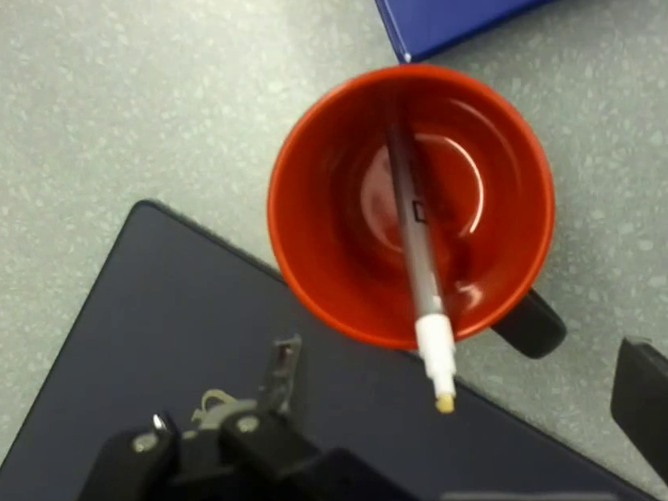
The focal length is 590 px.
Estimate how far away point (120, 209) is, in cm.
28.7
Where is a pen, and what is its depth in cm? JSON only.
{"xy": [420, 256], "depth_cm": 19.6}
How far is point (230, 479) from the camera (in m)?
0.111
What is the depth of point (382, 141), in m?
0.249
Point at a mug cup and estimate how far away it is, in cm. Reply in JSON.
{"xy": [330, 233], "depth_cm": 23.5}
